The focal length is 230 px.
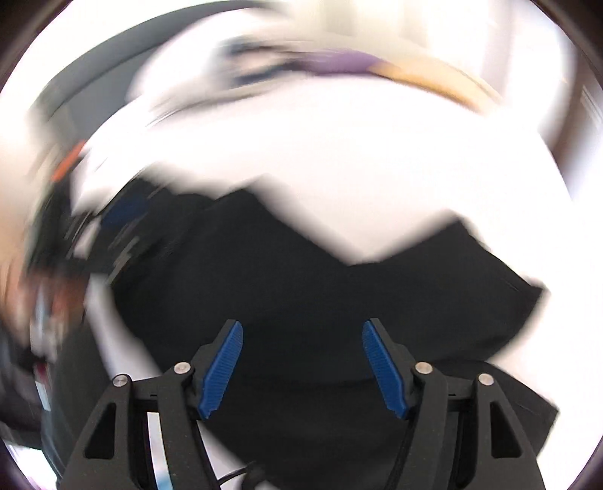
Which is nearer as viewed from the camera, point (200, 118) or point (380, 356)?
point (380, 356)

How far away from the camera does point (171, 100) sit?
0.660m

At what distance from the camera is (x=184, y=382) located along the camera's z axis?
0.064m

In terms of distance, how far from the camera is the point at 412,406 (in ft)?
0.183

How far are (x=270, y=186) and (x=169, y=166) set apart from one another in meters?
0.303

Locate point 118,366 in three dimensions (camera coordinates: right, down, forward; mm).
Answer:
(-280, 167, 249)

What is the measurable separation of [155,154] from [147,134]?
264mm

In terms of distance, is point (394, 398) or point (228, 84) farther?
point (228, 84)

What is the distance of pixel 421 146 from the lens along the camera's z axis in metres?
0.428

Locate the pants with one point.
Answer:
(302, 300)

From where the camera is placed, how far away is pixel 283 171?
0.417 m

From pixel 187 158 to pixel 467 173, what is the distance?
2.125 feet

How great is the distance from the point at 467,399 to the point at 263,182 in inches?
16.49

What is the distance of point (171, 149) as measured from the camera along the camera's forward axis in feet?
1.746

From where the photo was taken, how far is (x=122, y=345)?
0.262 meters

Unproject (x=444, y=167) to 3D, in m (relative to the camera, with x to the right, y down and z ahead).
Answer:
(0.302, -0.188, 0.383)

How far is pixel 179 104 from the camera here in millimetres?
675

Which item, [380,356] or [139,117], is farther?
[139,117]
